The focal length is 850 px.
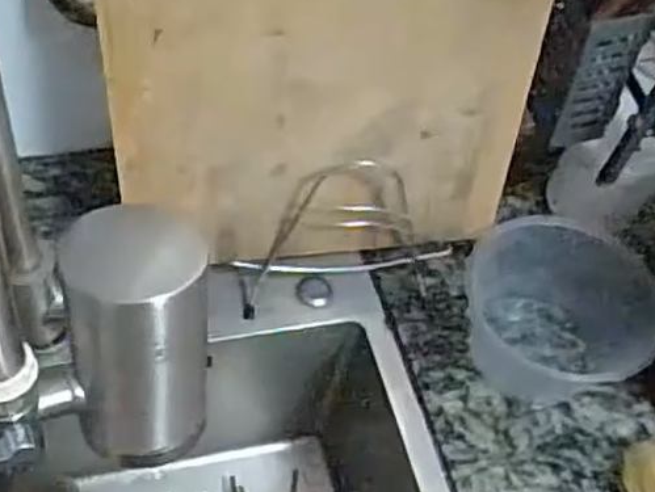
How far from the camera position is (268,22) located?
1.690ft

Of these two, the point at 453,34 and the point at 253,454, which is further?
the point at 253,454

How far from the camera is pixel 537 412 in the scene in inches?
25.13

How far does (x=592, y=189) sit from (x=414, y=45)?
224mm

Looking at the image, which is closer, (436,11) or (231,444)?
(436,11)

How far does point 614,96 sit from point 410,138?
171 millimetres

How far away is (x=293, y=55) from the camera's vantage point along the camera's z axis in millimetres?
532

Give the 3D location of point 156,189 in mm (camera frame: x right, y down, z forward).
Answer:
(-115, -38, 572)

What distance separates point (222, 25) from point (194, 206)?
0.130 metres

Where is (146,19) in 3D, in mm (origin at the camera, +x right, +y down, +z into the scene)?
(-105, -130, 495)

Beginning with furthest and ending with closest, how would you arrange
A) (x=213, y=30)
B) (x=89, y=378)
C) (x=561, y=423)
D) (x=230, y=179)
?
(x=561, y=423) → (x=230, y=179) → (x=213, y=30) → (x=89, y=378)

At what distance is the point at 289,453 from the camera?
0.800 metres

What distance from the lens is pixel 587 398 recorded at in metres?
0.650

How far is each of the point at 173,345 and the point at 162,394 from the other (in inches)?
1.16

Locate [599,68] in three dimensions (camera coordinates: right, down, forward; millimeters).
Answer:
(188, -122, 619)

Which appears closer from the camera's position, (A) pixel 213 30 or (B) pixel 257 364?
(A) pixel 213 30

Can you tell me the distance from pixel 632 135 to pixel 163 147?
1.101 ft

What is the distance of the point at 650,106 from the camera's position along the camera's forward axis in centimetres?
61.6

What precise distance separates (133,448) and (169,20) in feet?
0.842

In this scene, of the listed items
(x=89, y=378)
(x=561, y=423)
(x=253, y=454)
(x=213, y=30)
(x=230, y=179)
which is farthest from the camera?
(x=253, y=454)

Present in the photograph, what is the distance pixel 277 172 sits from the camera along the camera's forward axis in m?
0.579

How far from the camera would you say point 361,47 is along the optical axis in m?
0.545

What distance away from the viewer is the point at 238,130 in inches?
21.79
